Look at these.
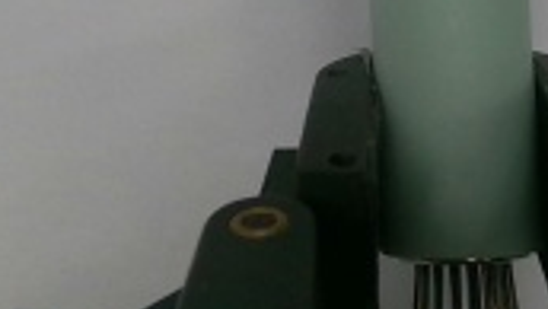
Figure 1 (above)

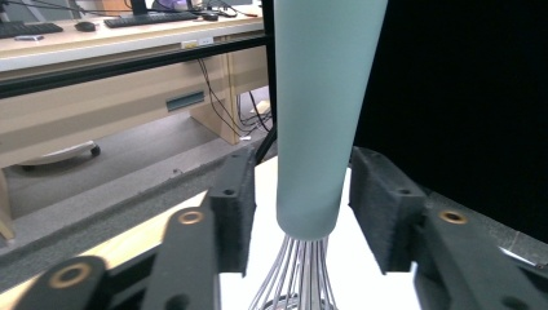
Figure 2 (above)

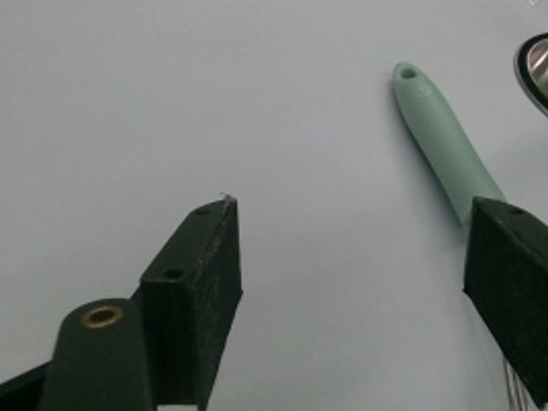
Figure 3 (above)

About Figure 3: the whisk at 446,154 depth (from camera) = 0.218 m.
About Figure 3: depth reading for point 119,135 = 0.241 m.
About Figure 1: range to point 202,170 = 0.131 m.
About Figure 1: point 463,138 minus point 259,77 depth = -0.046 m.
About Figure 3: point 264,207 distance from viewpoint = 0.217 m.
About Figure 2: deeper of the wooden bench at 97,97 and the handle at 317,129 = The wooden bench.
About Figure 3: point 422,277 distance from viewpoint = 0.197 m.
